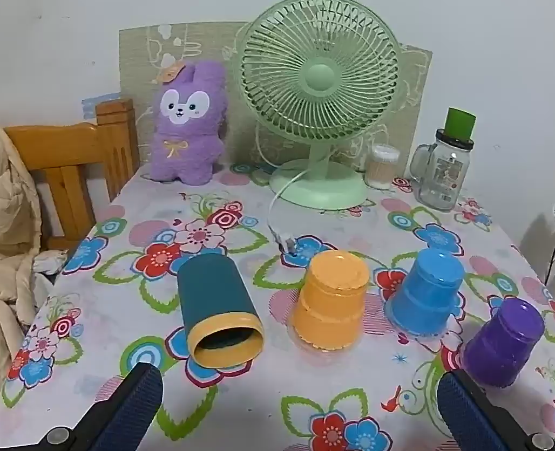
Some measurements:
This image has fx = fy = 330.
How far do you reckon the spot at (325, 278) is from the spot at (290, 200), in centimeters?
28.8 cm
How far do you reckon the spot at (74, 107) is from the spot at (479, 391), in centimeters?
77.6 cm
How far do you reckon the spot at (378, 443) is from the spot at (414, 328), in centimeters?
12.9 cm
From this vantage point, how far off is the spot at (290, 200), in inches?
21.4 in
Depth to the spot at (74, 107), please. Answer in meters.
0.586 m
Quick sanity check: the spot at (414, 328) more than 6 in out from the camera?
Yes
